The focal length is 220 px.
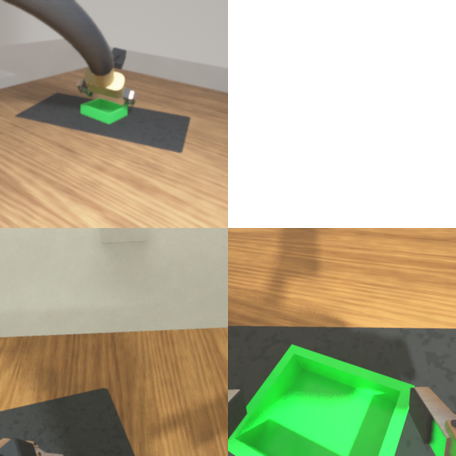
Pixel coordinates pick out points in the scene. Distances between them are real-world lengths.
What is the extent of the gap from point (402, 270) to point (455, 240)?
8.7 centimetres

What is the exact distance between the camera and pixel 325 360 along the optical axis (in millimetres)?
156

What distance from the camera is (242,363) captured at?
0.650ft

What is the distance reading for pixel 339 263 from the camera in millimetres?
272

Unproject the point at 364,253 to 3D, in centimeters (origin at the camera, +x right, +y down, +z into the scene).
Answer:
(2.9, -11.5, 27.8)

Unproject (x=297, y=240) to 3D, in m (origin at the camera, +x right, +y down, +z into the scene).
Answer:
(-0.067, -0.154, 0.327)

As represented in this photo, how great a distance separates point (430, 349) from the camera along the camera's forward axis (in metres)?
0.18

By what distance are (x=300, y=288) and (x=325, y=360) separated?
13.0cm

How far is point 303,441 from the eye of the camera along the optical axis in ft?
0.47

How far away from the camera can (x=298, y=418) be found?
155 mm

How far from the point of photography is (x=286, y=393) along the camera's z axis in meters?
0.17

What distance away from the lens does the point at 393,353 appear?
0.18 m

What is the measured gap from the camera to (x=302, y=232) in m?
0.34

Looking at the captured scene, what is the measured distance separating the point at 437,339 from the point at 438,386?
0.144 ft

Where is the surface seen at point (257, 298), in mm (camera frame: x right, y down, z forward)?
(-99, -50, 253)

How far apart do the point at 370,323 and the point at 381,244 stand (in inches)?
5.49
